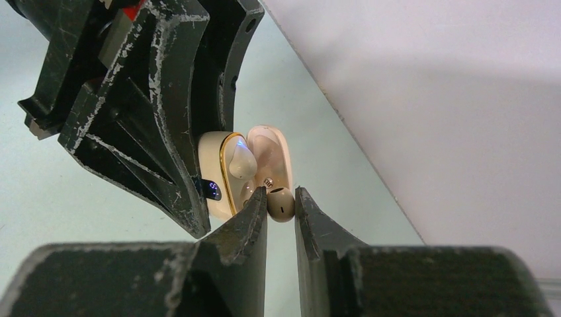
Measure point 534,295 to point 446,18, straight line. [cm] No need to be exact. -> ~61 cm
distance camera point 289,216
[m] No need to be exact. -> ~0.14 m
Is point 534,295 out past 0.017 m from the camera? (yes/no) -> Yes
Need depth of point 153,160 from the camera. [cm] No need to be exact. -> ~14 cm
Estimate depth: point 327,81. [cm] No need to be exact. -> ~72 cm
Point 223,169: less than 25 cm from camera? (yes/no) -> Yes
